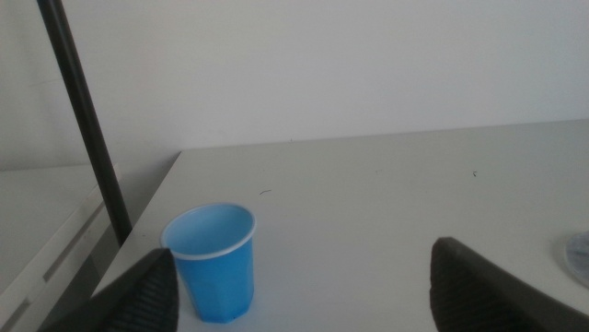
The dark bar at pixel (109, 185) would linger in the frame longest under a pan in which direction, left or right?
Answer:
left
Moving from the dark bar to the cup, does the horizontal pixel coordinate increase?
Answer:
yes
